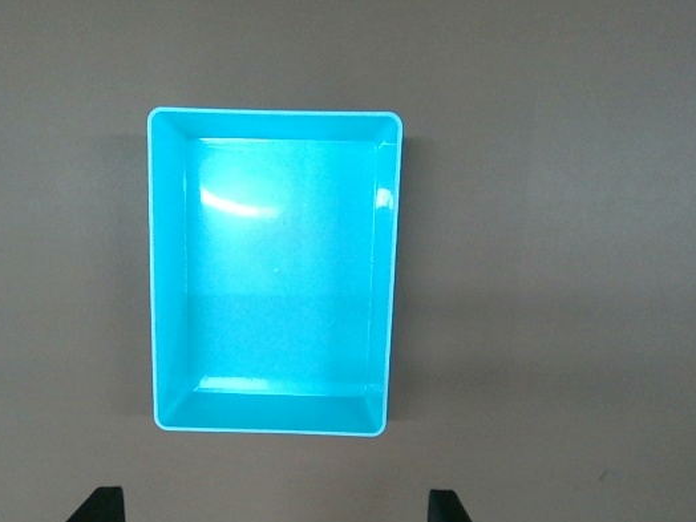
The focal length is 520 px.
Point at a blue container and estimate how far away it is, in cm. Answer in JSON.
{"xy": [275, 202], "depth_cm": 59.6}
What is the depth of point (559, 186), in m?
0.590
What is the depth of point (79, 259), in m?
0.608
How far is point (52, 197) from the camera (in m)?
0.596
